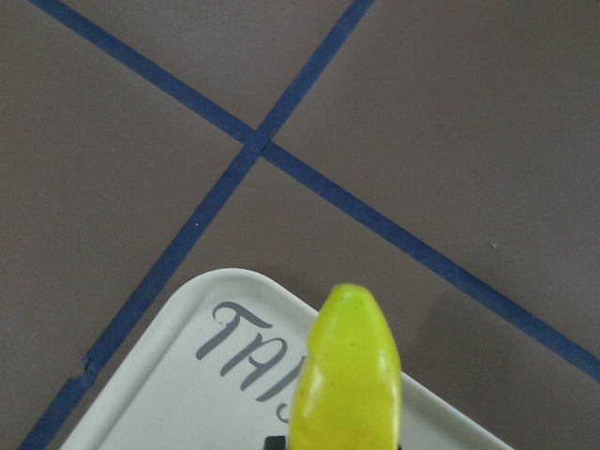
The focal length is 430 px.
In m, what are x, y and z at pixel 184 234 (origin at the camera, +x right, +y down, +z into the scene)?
(-0.058, 0.004, 0.218)

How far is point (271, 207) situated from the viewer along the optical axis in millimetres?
222

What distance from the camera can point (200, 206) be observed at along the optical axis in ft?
0.73

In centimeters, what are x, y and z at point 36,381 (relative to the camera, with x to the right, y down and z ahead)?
(-12.3, 7.2, 20.2)

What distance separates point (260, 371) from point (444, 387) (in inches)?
3.46

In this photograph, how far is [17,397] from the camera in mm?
201

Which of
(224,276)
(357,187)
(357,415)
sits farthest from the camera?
(357,187)

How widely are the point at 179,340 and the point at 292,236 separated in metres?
0.07

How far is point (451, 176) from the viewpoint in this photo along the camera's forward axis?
0.23m

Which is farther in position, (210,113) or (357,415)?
(210,113)

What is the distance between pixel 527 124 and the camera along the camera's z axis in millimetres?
235

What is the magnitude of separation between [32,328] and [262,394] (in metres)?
0.11

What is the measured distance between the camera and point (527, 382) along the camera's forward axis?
0.21 metres

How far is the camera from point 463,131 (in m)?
0.23

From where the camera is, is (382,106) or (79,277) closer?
(79,277)

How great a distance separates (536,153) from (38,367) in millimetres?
272

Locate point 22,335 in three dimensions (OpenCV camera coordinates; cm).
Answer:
(-13.2, 5.2, 20.7)

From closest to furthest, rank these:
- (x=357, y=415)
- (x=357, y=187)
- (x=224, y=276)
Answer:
(x=357, y=415)
(x=224, y=276)
(x=357, y=187)

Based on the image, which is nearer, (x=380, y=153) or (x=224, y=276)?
(x=224, y=276)

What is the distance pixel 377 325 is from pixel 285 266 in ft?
0.29

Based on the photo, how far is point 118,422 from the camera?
196mm

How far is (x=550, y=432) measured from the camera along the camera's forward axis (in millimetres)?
204

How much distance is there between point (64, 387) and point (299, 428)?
0.14 m
